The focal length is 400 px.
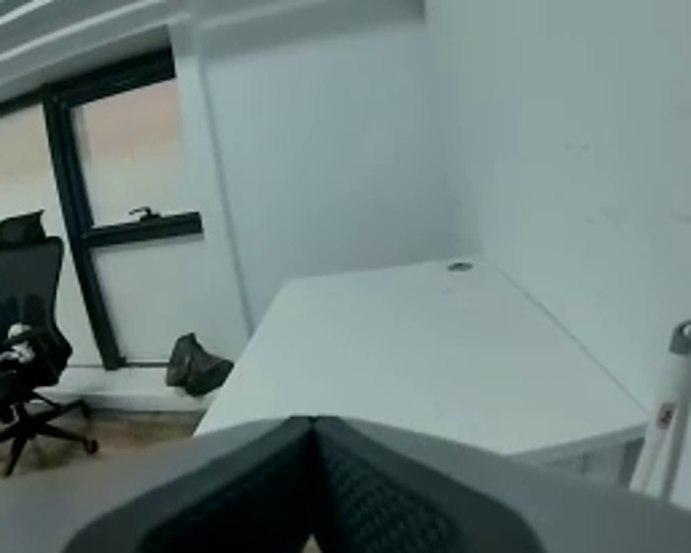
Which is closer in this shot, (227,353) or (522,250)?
(522,250)

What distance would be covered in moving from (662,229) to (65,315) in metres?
2.770

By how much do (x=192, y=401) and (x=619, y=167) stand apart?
2.023 metres

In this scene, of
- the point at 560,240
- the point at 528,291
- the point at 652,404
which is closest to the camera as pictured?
the point at 652,404

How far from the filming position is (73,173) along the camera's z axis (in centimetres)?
192.4

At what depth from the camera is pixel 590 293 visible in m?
0.585

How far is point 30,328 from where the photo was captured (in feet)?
5.400

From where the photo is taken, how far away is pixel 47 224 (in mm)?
2019

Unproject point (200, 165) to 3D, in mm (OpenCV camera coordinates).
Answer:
(-617, -467, 1604)

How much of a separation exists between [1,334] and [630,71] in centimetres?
250.0

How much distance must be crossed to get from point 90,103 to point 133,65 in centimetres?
36.9

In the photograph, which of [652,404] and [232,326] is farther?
[232,326]

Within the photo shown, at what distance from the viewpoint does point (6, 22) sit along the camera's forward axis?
1.302 meters

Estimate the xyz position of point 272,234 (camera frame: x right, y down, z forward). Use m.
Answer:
(-0.310, -0.175, 1.708)

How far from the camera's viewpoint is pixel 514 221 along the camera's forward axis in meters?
0.887

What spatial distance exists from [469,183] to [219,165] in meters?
1.023

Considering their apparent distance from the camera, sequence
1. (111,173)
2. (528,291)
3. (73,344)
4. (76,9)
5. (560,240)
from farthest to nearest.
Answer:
1. (73,344)
2. (111,173)
3. (76,9)
4. (528,291)
5. (560,240)

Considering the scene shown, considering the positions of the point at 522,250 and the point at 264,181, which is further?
the point at 264,181

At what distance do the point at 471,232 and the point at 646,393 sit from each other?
92.6cm

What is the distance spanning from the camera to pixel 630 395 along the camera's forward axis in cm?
48.7

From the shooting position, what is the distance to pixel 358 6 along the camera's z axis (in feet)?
4.570

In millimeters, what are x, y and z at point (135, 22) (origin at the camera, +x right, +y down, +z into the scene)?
(-910, -1093, 1408)

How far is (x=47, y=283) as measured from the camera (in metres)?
1.713
